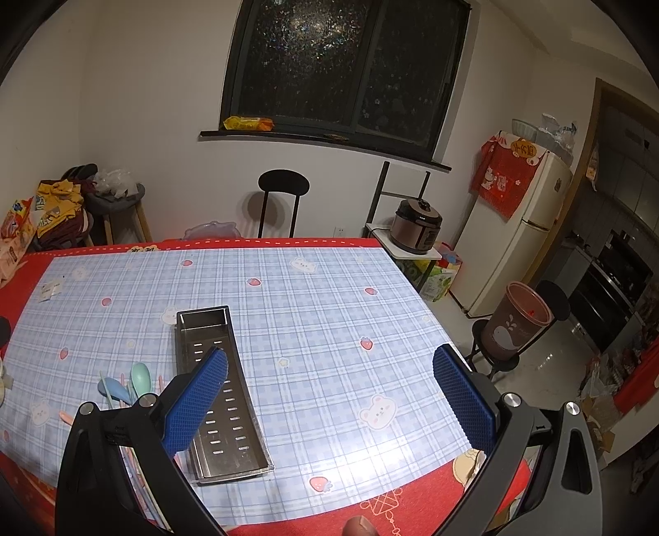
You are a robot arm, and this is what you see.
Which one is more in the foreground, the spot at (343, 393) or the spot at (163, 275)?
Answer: the spot at (343, 393)
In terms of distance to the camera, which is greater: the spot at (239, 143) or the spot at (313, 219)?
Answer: the spot at (313, 219)
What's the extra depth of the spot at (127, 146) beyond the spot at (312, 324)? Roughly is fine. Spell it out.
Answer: thirty-eight centimetres
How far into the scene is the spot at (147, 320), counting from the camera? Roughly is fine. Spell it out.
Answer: thirty-nine centimetres
